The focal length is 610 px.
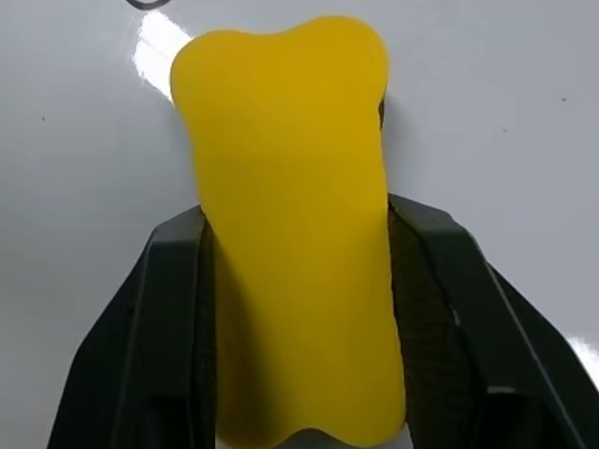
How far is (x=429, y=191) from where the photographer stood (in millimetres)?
112

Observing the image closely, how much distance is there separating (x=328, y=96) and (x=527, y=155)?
0.04 meters

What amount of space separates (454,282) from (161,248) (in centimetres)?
3.6

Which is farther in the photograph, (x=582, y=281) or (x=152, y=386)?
(x=582, y=281)

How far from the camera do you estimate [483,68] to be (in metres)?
0.12

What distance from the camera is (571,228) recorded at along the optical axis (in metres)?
0.11

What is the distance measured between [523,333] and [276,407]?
0.04 meters

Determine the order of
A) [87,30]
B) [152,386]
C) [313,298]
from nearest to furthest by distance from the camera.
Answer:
[152,386]
[313,298]
[87,30]

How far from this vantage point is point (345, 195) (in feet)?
0.30

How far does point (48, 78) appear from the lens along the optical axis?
0.400 feet

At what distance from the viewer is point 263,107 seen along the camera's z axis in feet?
0.31

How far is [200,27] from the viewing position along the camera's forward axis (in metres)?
0.12

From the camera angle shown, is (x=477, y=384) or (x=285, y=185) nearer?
(x=477, y=384)

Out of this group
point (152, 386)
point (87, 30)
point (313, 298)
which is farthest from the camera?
point (87, 30)

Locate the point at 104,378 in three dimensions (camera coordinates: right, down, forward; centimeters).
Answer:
(-2.1, 1.6, 6.4)

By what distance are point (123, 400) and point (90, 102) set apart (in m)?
0.08

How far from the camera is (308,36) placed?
0.321 ft

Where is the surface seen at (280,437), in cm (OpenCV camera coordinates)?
(-0.3, 3.1, 9.2)

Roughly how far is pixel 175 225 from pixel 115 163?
0.115 ft

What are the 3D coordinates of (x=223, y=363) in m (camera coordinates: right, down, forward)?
(-0.012, 0.021, 0.093)

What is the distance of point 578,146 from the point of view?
0.365 feet
